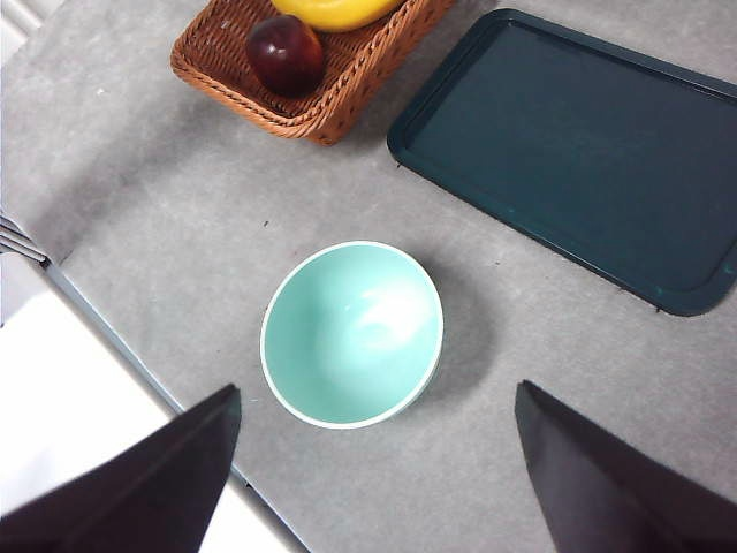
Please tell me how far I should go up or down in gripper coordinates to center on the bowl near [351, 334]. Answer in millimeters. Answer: down by 105 mm
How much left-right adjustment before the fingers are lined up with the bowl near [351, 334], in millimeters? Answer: left by 19 mm
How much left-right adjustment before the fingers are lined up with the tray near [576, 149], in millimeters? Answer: right by 144 mm
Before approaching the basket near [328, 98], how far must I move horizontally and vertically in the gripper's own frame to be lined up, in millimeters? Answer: left by 37 mm; up by 54 mm
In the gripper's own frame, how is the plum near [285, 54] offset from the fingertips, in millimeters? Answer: left by 76 mm; up by 86 mm; forward by 361 mm
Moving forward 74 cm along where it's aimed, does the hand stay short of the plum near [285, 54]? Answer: no
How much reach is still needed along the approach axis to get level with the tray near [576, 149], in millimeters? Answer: about 281 mm
